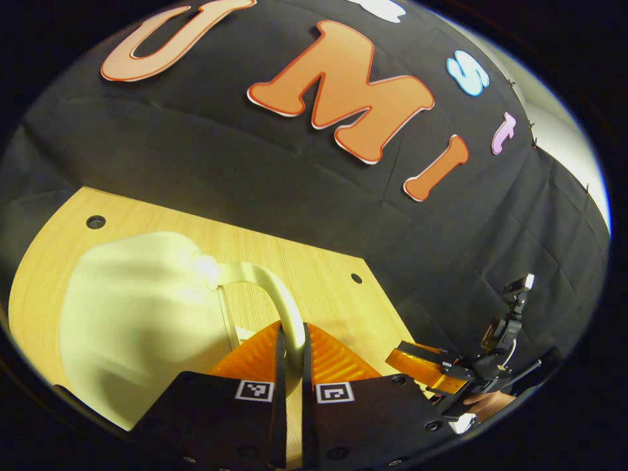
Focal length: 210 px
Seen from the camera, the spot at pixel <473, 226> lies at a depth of 48 centimeters.
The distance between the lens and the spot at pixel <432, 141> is 39 centimeters.
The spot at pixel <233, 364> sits 8 centimeters from the camera.
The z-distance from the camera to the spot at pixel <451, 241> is 55 centimeters.
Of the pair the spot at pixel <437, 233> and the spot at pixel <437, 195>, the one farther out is the spot at pixel <437, 233>.
